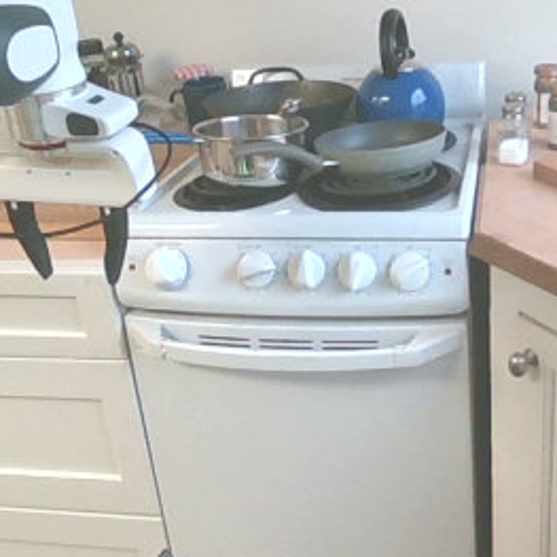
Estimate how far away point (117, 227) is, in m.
0.868
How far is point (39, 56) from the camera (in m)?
0.726
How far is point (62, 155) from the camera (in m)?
0.833
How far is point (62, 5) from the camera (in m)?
0.778
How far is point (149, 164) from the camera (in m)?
0.844
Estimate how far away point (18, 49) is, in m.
0.699
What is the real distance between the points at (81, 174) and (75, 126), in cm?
6.1
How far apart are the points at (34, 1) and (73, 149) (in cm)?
14.7
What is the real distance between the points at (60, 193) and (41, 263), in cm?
10.3
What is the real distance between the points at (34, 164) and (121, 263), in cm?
13.8
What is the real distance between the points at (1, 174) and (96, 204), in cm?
10.5
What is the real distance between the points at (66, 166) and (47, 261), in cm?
13.9
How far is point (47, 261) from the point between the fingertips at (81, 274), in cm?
4.1
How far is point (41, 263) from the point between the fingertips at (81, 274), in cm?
4.4
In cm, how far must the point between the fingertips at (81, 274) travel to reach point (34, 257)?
5.2
